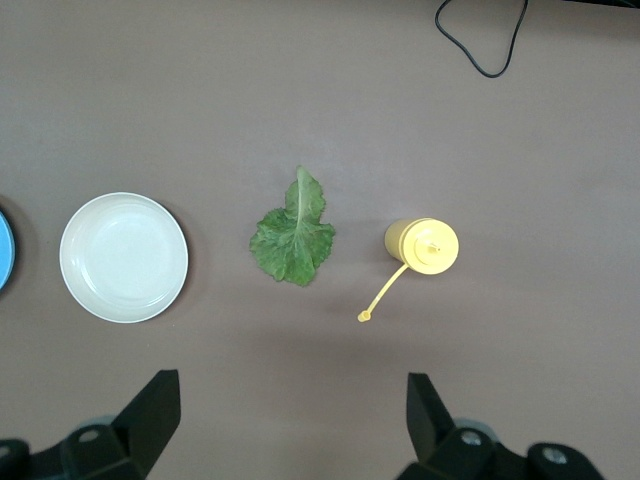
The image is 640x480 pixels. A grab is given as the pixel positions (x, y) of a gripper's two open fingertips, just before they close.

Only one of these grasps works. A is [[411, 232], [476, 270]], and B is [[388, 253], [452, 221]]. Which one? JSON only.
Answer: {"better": "B", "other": "finger_hits_object"}

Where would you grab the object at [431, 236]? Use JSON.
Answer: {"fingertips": [[425, 281], [427, 209]]}

